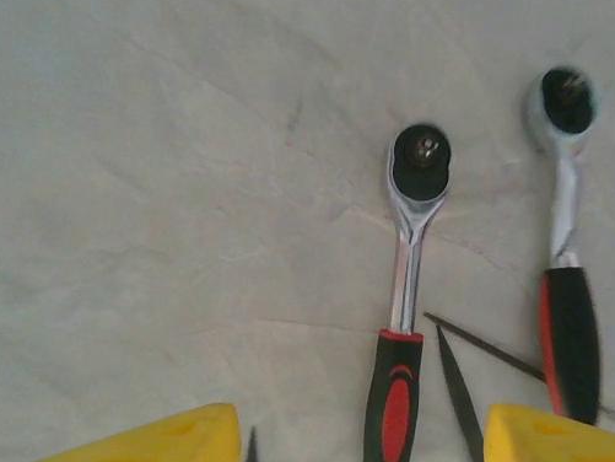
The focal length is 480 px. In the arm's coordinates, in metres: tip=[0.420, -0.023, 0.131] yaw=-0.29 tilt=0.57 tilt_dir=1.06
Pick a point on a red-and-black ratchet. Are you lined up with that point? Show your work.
Red-and-black ratchet: pixel (403, 358)
Where the gripper would land: (324, 361)
Gap right in the picture ≈ 0.029 m
Gap up in the picture ≈ 0.002 m
Picture right, in the arm's axes = (cos(yaw), sin(yaw)) = (cos(-0.29), sin(-0.29)) = (0.958, -0.286)
Picture up, in the arm's axes = (-sin(yaw), cos(yaw)) = (0.286, 0.958)
Move = gap right · picture right + gap up · picture up = 0.029 · (0.958, -0.286) + 0.002 · (0.286, 0.958) = (0.028, -0.006) m
Target = tip + move = (0.420, -0.023) + (0.028, -0.006) = (0.448, -0.029) m
Distance to move = √(0.028² + (-0.006)²) = 0.029 m
Lined up (within 0.02 m)? 0.029 ≥ 0.02, so no
